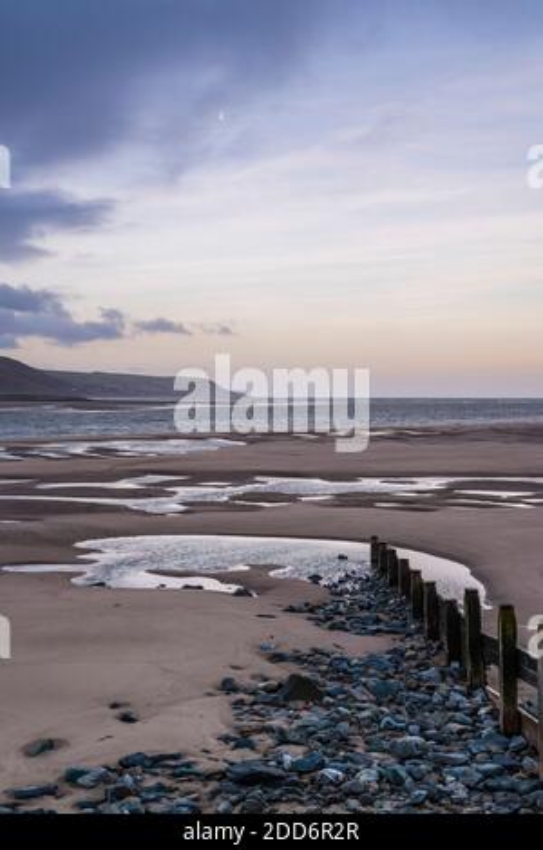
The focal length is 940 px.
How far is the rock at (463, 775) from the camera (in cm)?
883.6
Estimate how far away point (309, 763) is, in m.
8.859
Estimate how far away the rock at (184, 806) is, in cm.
798.4
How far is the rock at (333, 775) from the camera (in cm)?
860.2
